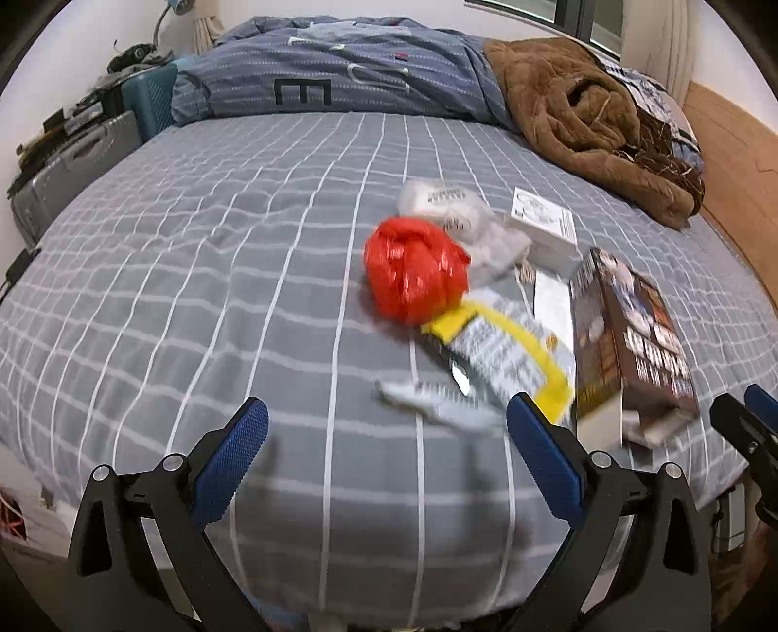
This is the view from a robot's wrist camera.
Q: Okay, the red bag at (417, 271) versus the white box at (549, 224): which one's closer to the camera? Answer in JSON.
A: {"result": "red bag"}
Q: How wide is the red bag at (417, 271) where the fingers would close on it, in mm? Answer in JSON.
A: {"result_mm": 65}
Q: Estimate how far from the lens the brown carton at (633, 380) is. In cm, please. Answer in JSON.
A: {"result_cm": 11.9}
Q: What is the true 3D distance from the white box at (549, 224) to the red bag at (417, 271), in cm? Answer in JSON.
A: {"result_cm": 15.9}
